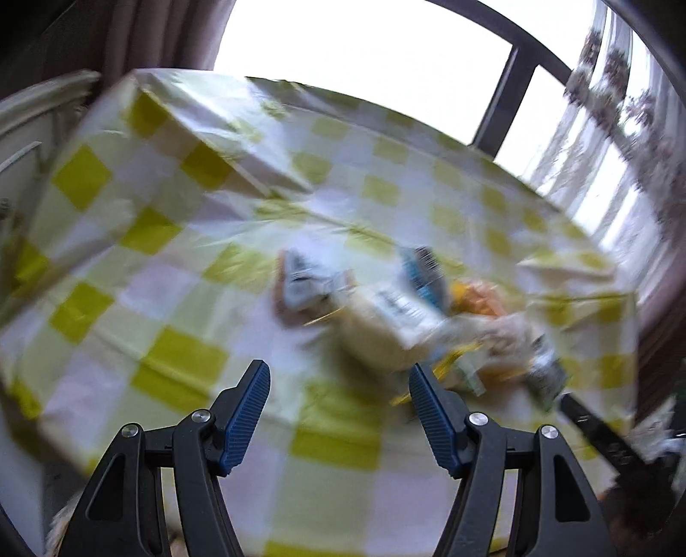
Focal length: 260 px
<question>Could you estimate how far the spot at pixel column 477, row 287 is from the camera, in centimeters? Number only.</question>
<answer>25.4</answer>
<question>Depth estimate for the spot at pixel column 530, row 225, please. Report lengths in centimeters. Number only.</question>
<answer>42.1</answer>
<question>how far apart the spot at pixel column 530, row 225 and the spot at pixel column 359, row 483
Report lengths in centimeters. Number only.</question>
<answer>54.1</answer>
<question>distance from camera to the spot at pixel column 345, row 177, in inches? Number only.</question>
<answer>14.4</answer>
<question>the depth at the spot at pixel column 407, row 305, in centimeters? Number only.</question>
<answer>17.3</answer>
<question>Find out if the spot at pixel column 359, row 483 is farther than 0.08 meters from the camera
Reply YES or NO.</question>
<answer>YES</answer>
